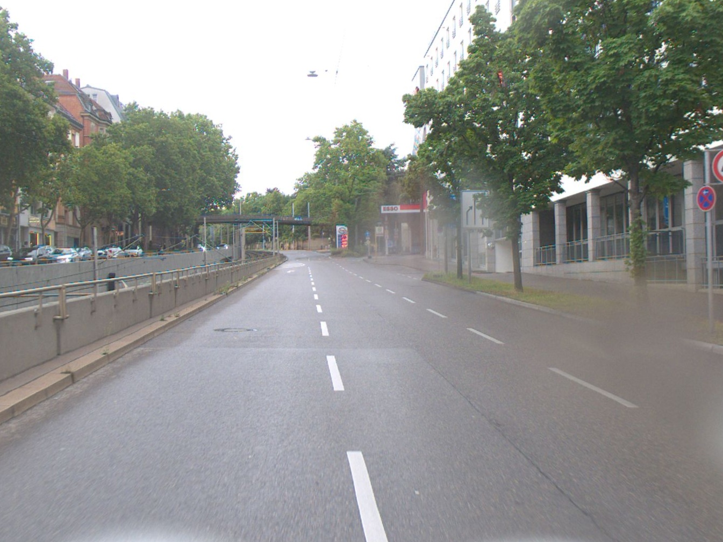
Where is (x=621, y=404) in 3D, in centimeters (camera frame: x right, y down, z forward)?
(269, 132, 905)

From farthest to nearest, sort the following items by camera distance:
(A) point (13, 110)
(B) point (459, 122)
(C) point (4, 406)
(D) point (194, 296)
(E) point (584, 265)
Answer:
(A) point (13, 110) > (E) point (584, 265) > (B) point (459, 122) > (D) point (194, 296) > (C) point (4, 406)

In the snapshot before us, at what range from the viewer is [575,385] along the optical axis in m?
10.2

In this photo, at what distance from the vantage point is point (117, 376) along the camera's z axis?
34.7 ft

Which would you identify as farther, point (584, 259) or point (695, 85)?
point (584, 259)

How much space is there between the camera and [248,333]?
1620 cm

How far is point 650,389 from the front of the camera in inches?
396

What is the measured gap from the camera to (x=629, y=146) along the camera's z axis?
18.4 meters

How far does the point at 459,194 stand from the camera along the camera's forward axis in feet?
137

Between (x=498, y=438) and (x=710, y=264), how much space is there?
22.9 meters

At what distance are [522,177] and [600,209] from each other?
592 inches

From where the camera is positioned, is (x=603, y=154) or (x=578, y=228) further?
(x=578, y=228)

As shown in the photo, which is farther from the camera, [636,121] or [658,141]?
[658,141]

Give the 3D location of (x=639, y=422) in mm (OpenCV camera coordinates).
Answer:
(2615, 1355, 8205)

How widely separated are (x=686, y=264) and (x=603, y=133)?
38.0 feet

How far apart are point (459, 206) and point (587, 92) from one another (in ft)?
75.0

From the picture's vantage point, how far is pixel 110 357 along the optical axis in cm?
1166

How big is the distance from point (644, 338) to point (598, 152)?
533 centimetres

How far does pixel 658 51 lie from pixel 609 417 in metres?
12.9

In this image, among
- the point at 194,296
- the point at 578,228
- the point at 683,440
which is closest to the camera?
the point at 683,440

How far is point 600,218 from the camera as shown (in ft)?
143

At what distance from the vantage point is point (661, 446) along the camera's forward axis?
7.02m

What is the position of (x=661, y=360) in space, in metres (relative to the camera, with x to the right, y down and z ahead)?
(4.43, 1.26, 12.88)
